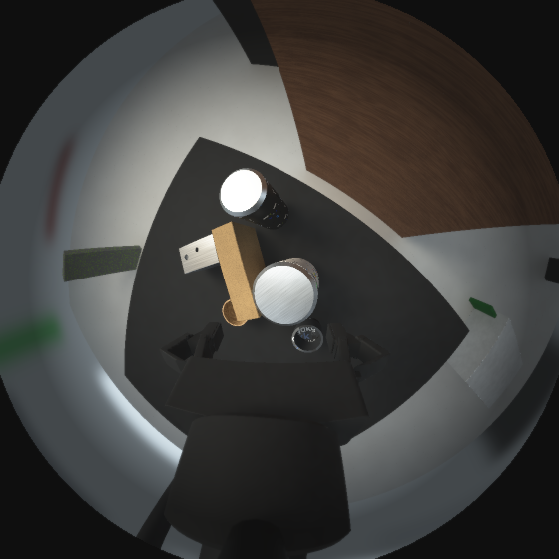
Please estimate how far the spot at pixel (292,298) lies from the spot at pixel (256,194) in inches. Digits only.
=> 4.5
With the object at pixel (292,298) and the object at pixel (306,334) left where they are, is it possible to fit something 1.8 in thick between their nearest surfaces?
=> no
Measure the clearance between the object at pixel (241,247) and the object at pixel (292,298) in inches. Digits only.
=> 0.3
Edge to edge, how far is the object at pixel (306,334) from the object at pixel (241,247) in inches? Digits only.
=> 2.1
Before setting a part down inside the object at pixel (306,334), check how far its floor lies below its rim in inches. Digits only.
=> 1.3
